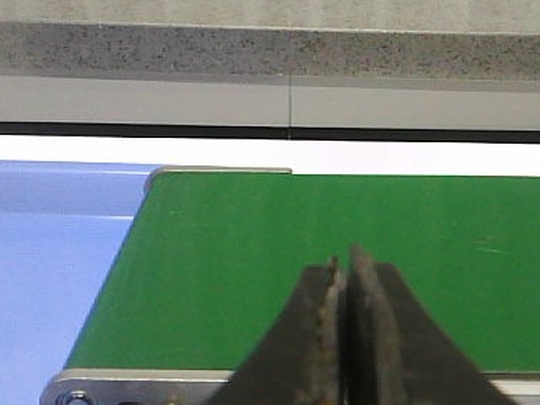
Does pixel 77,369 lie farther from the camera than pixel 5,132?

no

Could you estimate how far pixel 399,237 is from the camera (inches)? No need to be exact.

13 in

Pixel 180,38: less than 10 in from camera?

no

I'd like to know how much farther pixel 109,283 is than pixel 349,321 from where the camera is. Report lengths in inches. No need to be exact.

8 in

